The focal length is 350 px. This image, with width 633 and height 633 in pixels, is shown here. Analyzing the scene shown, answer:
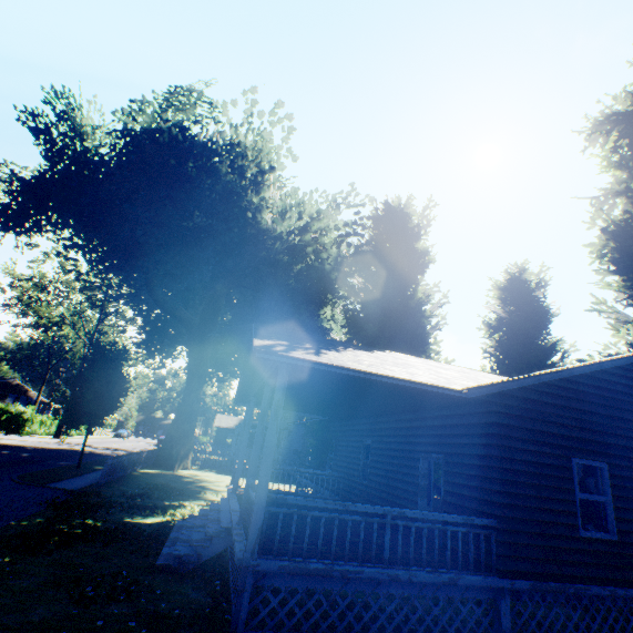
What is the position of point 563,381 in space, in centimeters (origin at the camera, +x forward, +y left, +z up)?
(877, -625, -165)

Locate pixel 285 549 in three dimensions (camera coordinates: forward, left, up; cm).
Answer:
(724, 61, -468)

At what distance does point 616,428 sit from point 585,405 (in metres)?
1.00

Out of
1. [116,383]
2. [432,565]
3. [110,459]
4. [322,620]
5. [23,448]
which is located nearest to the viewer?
[322,620]

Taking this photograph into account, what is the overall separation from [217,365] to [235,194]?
19.9m

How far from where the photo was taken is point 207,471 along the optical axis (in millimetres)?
30549

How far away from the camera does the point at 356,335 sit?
22.2 meters

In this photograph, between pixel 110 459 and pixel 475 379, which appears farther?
pixel 110 459

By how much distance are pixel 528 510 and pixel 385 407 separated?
477 cm

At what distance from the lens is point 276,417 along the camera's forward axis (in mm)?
6846

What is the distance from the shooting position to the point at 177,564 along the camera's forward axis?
813 centimetres

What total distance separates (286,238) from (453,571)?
20459mm

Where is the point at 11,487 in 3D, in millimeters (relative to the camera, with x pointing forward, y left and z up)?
(14069, 11614, -6510)

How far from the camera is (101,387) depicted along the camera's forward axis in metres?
21.3

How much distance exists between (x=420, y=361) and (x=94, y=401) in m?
19.0

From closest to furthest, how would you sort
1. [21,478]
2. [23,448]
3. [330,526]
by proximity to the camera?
[330,526]
[21,478]
[23,448]

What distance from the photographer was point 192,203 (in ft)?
72.4

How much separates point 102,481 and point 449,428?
16.3 metres

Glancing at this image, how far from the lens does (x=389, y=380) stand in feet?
23.3

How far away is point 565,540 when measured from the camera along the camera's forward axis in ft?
24.6

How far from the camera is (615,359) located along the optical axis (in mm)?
8629

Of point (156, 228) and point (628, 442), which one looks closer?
point (628, 442)
